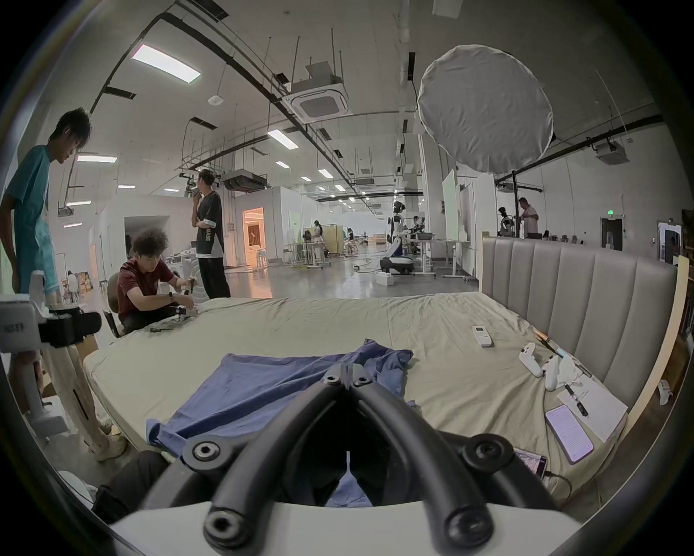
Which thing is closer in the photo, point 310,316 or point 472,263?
point 310,316

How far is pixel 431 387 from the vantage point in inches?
17.33

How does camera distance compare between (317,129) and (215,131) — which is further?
(317,129)

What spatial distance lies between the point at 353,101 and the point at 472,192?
15.504ft

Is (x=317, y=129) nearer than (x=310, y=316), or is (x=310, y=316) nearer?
(x=310, y=316)

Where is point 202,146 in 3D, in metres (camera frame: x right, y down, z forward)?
(-5.576, -5.055, 5.520)

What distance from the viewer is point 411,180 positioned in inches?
270.78

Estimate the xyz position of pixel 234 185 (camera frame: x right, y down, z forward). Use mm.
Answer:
(-4097, -3355, 6266)

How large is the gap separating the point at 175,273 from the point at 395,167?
803.4 cm

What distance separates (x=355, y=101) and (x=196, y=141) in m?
5.93

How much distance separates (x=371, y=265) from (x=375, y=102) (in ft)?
16.94

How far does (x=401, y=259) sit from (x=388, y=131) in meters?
5.47

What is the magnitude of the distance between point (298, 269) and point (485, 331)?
5.60m

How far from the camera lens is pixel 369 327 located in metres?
0.83

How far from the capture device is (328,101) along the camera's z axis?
261.1 cm

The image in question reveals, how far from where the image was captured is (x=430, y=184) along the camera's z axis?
17.785 feet

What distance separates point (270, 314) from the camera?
103.2cm

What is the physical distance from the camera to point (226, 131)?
5.19 metres

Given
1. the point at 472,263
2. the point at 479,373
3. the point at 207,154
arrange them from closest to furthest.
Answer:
the point at 479,373 < the point at 472,263 < the point at 207,154

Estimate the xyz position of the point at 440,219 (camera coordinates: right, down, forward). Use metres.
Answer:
(2.715, -1.719, 5.442)

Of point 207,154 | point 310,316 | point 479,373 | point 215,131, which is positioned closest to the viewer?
point 479,373

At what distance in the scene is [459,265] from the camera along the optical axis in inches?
177.18

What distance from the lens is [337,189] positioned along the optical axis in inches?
302.72
